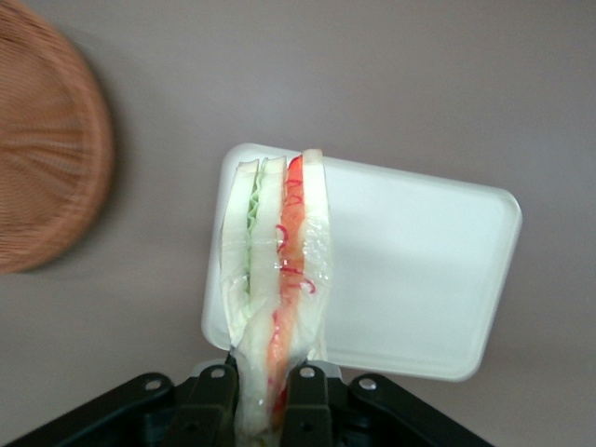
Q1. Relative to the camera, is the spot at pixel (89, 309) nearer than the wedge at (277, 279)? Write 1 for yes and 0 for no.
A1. 0

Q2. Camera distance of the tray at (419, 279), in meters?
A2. 0.478 meters, roughly.

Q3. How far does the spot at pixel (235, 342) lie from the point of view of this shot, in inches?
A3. About 5.3 inches from the camera.

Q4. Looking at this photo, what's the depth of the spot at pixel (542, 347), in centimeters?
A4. About 51.0 centimeters from the camera.

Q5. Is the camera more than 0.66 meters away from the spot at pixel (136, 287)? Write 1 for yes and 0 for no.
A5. 0

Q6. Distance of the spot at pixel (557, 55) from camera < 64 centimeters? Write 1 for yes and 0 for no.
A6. 1

